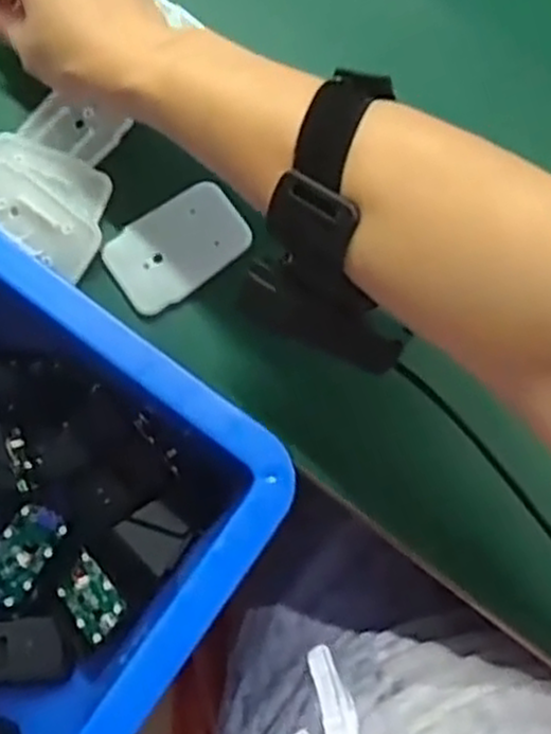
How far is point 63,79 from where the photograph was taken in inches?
13.11

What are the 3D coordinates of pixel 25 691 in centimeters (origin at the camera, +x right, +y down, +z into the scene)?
(-14.1, 17.9, 46.7)

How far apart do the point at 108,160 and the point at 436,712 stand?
30.4cm

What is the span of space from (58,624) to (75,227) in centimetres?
23.3

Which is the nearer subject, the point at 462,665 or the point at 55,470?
the point at 462,665

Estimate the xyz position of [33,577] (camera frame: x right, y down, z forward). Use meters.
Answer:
(-0.139, 0.118, 0.466)

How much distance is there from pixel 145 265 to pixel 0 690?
25.5 cm

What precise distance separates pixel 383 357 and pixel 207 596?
136 millimetres

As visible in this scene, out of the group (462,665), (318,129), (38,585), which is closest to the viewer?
(318,129)

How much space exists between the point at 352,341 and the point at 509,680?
193mm

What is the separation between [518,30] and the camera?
43.9 centimetres

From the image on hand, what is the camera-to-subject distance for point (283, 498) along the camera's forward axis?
1.243 feet

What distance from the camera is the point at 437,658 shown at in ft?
1.431

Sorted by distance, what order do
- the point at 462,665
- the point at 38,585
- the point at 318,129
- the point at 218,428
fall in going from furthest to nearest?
the point at 38,585 → the point at 462,665 → the point at 218,428 → the point at 318,129

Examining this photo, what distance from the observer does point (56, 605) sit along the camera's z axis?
0.473 metres

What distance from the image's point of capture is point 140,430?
1.572 feet

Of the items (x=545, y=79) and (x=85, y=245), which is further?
(x=545, y=79)

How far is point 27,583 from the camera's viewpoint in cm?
46.7

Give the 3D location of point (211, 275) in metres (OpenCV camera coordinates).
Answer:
(-0.032, -0.046, 0.396)

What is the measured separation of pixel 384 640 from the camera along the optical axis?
18.20 inches

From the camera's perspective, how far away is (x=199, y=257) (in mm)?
395

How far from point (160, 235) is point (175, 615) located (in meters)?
0.176
